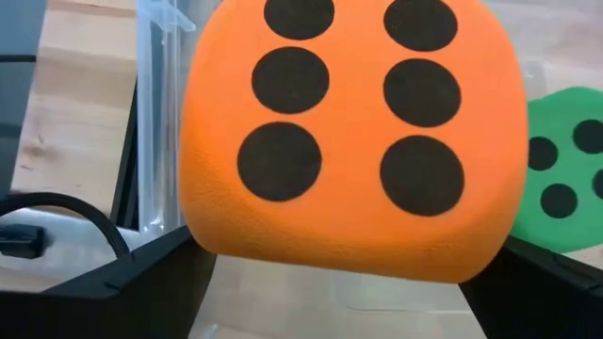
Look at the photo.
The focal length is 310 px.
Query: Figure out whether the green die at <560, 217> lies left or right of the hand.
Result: Right.
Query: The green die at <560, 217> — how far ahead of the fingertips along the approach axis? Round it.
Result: Approximately 4 cm.
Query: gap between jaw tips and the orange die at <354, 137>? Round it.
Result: Approximately 5 cm.
